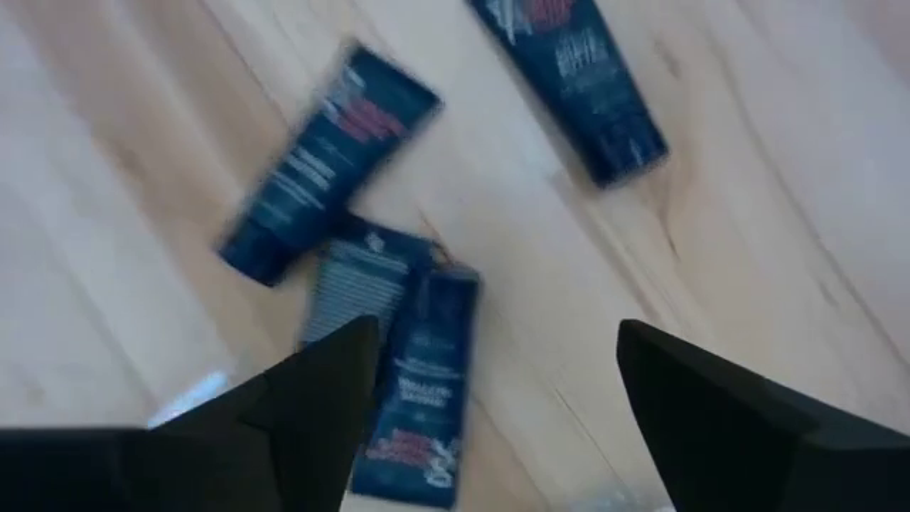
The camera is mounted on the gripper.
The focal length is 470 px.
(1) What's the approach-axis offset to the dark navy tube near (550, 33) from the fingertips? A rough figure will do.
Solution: ~4 in
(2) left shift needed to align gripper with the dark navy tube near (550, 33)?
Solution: no
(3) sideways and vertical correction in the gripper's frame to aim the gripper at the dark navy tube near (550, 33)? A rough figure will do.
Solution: 1 in to the right, 3 in up
